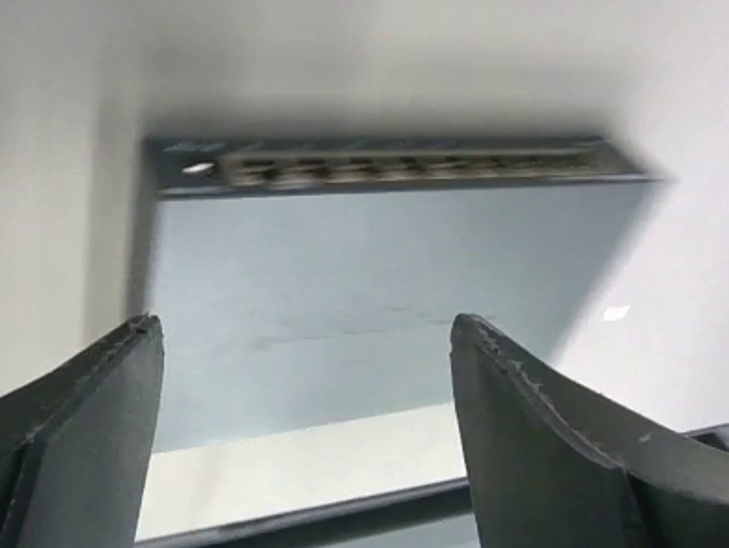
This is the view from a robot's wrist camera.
1. Can you tell if the spot at pixel (25, 431) is closer to the camera than the spot at pixel (247, 289)?
yes
2. Estimate depth: the spot at pixel (545, 261).
250 mm
3. Can you tell if the spot at pixel (442, 284) is closer to the camera than the spot at pixel (470, 420)?
no
4. Estimate the distance that separates the spot at pixel (470, 420) and the spot at pixel (247, 289).
84 mm
